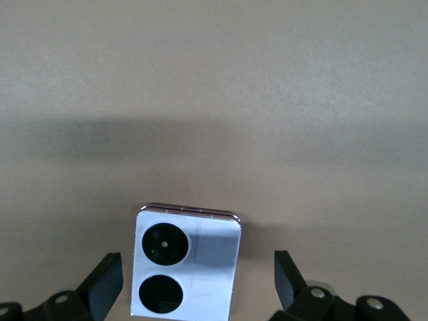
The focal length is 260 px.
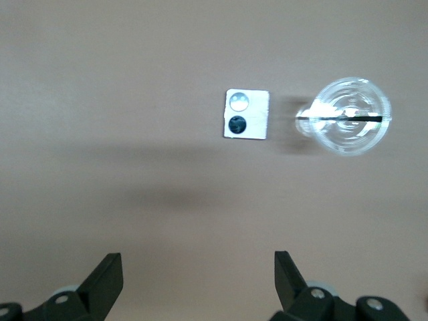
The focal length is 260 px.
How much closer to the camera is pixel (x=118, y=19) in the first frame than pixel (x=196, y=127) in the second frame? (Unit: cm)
30.5 centimetres.
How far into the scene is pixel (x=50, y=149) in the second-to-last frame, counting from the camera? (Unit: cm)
18.4 centimetres.
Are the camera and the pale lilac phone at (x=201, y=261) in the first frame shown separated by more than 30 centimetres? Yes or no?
No.
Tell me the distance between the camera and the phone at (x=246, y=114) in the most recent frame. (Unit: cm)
46.3 centimetres.
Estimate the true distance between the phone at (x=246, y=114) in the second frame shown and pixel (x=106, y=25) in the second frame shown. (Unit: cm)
29.6 centimetres.
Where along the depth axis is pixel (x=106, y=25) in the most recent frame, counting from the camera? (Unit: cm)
45.7 centimetres.
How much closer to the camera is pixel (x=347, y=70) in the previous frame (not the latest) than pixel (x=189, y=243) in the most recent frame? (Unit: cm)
32.9 centimetres.
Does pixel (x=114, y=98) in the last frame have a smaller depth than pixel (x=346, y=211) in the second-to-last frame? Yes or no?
No.
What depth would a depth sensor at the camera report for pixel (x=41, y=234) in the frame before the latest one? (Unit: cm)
19.4 centimetres.
